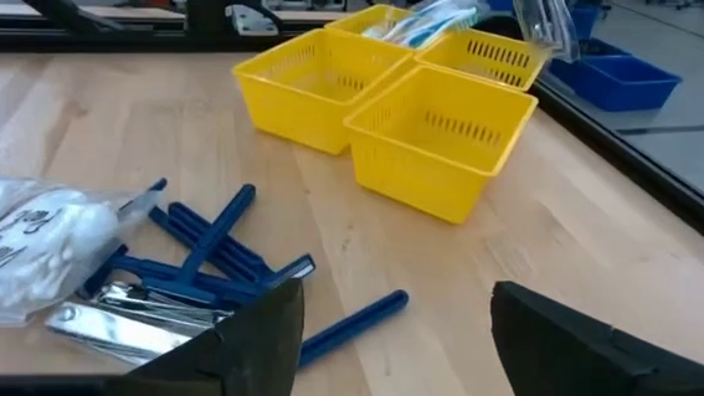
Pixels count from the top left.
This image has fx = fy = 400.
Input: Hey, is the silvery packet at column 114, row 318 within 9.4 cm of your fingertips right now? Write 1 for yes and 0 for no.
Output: 0
